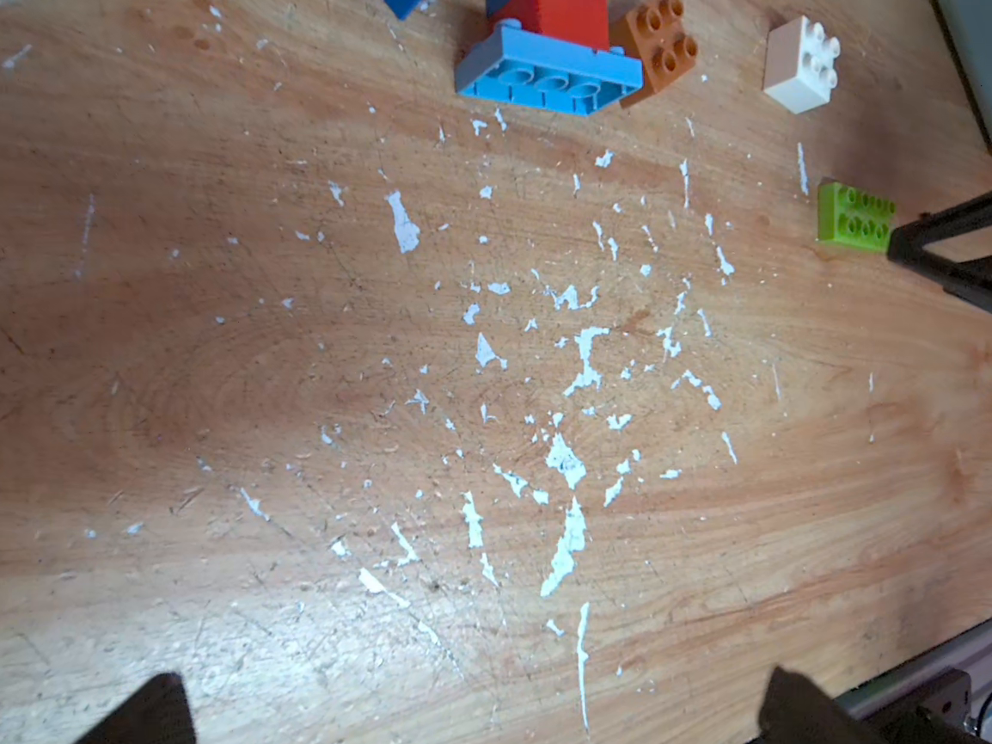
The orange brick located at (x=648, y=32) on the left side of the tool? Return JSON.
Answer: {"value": false}
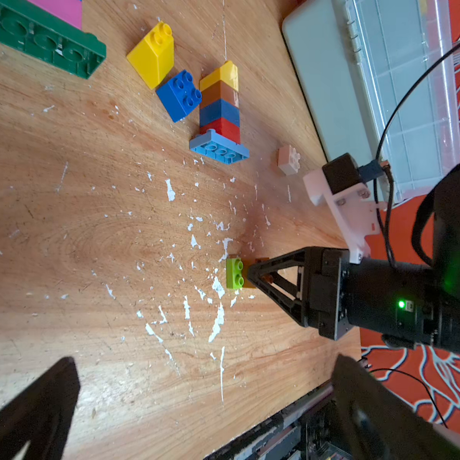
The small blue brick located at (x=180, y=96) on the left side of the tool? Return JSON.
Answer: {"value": true}
